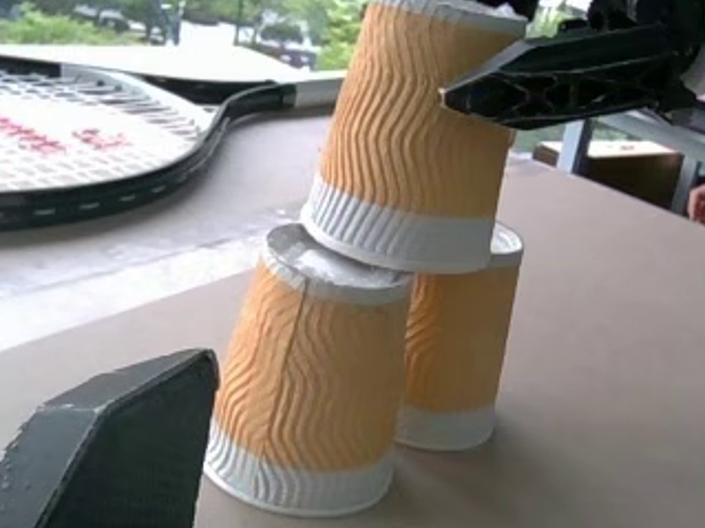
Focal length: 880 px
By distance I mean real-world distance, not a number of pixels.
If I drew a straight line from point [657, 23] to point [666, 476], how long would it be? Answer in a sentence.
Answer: The distance is about 7.6 inches.
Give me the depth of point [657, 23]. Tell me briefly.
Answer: 11.4 inches or so.
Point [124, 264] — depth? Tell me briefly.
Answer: Around 17.2 inches.
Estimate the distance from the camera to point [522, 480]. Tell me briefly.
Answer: 13.3 inches from the camera.
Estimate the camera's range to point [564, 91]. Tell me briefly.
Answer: 11.3 inches or so.
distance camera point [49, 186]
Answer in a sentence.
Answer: The camera is 18.5 inches from point [49, 186].
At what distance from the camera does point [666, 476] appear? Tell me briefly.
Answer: Roughly 14.4 inches from the viewpoint.
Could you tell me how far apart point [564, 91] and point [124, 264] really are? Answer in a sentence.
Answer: It's about 9.5 inches.
